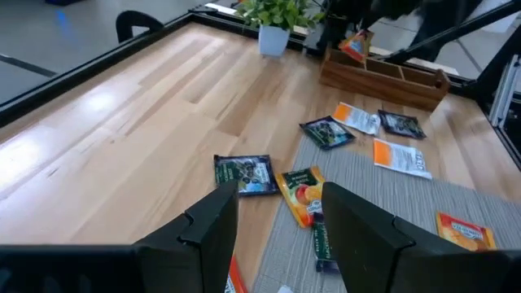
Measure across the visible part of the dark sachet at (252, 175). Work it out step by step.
Real size: about 7.2 cm
Opposite edges: (215, 175), (273, 175)
Size in pixels = 273 - 215 = 58 px
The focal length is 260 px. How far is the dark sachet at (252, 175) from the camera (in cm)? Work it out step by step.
Depth = focal length * real size / size in pixels = 260 * 7.2 / 58 = 32.3 cm
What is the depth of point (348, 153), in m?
0.399
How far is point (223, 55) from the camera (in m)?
0.574
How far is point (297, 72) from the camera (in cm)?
57.3
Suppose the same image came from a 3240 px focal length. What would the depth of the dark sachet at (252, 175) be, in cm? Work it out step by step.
Depth = focal length * real size / size in pixels = 3240 * 7.2 / 58 = 402.2 cm
